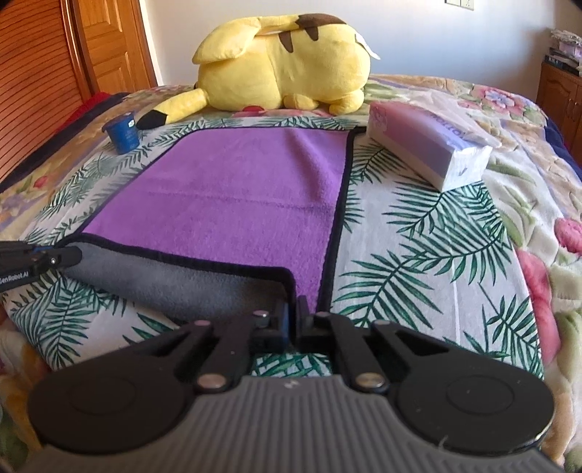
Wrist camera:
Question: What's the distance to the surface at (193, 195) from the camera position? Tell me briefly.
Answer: 27.5 cm, roughly.

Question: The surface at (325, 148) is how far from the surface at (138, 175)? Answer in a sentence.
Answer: My estimate is 25.6 cm.

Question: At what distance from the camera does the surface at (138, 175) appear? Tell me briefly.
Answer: Maybe 32.3 cm.

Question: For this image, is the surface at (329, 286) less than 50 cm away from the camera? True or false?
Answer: true

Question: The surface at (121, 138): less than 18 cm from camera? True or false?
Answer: false

